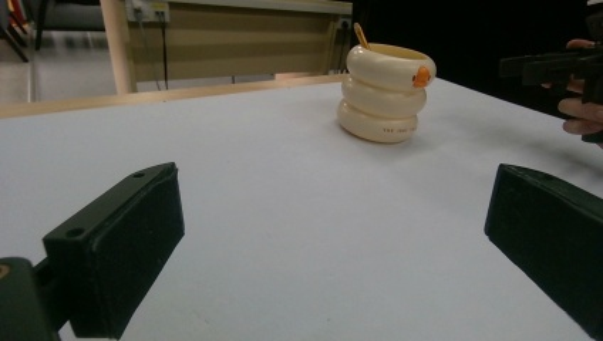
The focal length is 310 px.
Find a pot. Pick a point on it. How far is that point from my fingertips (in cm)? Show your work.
Where the fingertips would meet: at (329, 176), depth ~ 11.2 cm
Pot: at (384, 91), depth ~ 34.0 cm
Forward = object depth - fingertip depth = 34.0 - 11.2 = 22.8 cm
Right of the fingertips ~ 8.2 cm
Down from the fingertips ~ -8.9 cm
Straight-line distance = sqrt(forward**2 + right**2 + down**2) = sqrt(22.8**2 + 8.2**2 + (-8.9)**2) = 25.8 cm
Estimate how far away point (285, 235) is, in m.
0.223
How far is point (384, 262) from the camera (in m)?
0.213
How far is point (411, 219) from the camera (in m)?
0.257
